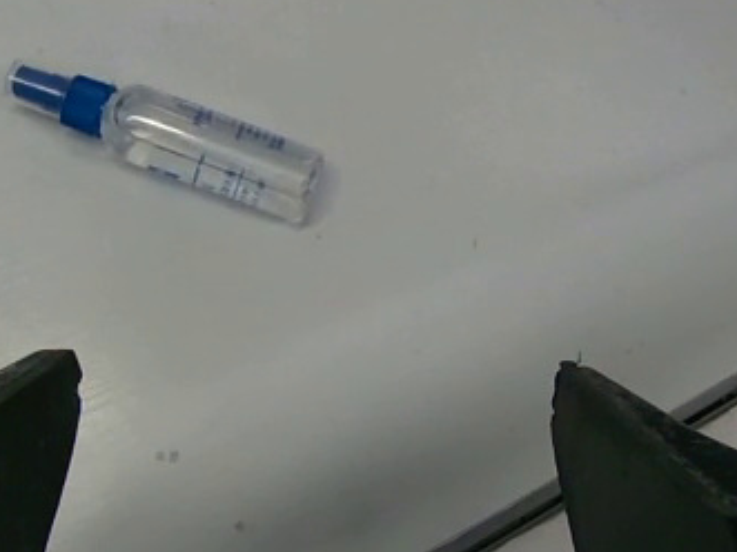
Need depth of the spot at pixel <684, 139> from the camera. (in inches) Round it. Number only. 17
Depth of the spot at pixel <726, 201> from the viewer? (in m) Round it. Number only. 0.44
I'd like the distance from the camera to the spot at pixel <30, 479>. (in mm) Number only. 127
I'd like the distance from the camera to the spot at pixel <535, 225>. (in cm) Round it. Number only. 41
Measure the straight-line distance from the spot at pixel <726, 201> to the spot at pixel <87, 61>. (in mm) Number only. 312
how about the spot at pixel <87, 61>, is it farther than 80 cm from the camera No.
